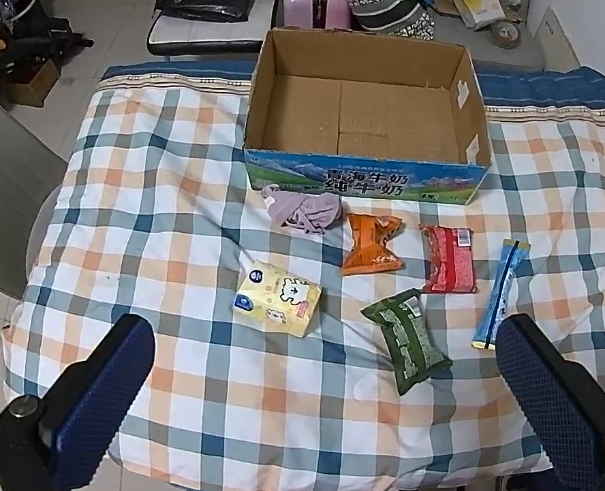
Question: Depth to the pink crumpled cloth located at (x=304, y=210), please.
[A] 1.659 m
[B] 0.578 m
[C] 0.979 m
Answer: B

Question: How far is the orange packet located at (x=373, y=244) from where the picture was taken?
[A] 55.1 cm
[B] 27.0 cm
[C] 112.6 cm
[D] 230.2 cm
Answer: A

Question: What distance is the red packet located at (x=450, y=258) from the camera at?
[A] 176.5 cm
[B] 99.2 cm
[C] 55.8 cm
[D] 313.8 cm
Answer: C

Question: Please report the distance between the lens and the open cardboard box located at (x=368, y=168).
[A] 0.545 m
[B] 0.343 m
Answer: A

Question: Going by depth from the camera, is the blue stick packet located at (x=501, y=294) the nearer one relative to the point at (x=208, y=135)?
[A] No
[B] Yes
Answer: B

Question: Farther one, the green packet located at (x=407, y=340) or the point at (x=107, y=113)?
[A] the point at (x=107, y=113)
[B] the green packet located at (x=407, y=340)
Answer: A

